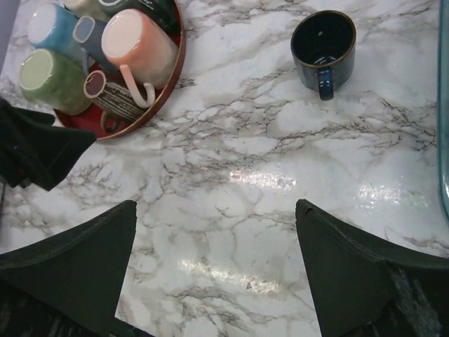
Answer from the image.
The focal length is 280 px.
direction to move the handle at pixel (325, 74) to reach the green cup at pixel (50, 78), left or right: left
In the image, the green cup is, relative to the pink mug at pixel (136, 45), on the left.
Horizontal move in the image needed to bring the blue-grey mug at pixel (323, 38) to the green cup: left.
the depth move for the handle to reach the green cup, relative to the camera, is farther
